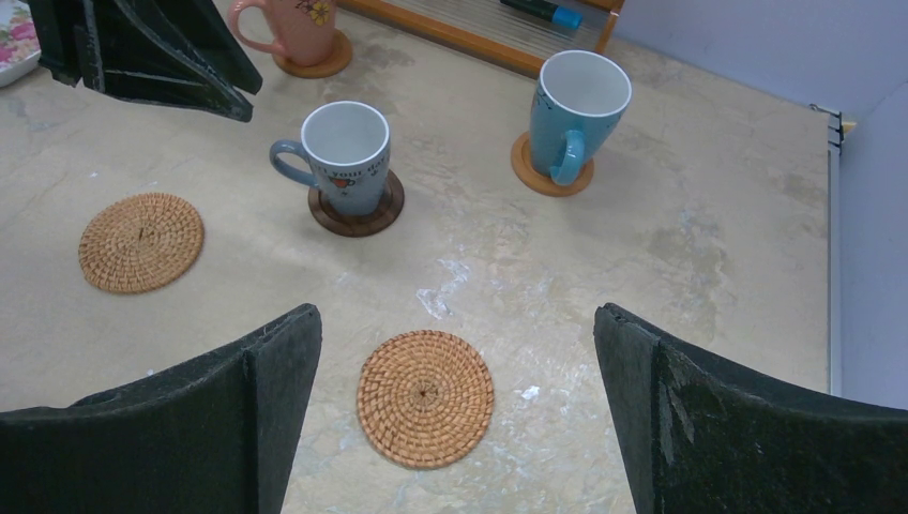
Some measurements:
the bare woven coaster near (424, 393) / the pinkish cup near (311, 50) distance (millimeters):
380
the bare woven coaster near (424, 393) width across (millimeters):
106
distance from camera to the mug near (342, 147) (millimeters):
394
